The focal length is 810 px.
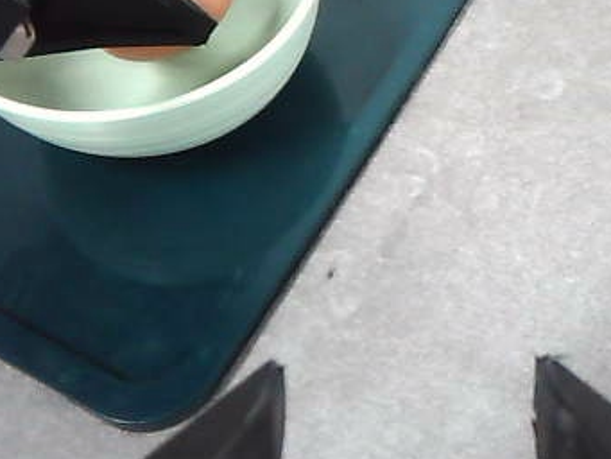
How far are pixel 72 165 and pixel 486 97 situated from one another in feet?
0.523

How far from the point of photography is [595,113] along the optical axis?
303mm

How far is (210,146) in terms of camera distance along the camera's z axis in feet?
1.023

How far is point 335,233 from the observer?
292mm

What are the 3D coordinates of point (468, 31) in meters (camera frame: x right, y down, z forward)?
(0.068, -0.083, 0.330)

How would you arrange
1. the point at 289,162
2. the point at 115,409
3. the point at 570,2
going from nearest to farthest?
the point at 115,409
the point at 289,162
the point at 570,2

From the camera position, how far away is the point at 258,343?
27.5 centimetres

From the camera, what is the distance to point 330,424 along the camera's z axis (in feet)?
0.853

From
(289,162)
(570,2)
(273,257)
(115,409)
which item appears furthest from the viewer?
(570,2)

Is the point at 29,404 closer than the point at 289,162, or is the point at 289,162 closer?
the point at 29,404

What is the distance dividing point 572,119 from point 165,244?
159 mm

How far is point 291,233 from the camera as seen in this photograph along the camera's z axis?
0.287 meters

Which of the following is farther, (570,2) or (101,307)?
(570,2)

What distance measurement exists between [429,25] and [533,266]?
0.111 m

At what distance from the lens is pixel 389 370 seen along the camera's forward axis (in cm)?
26.6

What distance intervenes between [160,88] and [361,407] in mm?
148

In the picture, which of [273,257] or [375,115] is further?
[375,115]

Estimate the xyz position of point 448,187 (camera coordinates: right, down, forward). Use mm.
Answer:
(53, -15, 295)

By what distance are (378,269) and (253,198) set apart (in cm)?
5.3

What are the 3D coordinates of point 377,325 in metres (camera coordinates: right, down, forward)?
(0.024, 0.032, 0.273)

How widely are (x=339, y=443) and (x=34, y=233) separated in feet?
0.433

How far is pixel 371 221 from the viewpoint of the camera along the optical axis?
292 mm

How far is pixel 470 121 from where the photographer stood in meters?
0.308
